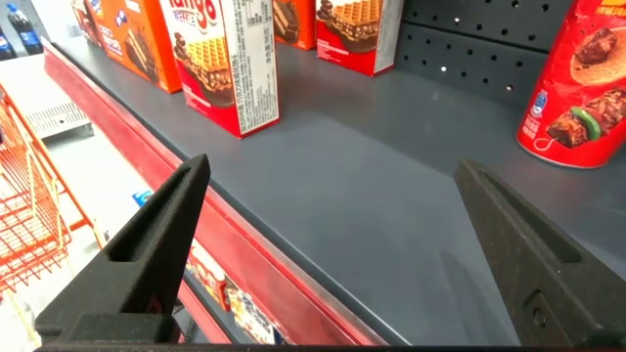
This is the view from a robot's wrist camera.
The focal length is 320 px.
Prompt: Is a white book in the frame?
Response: nope

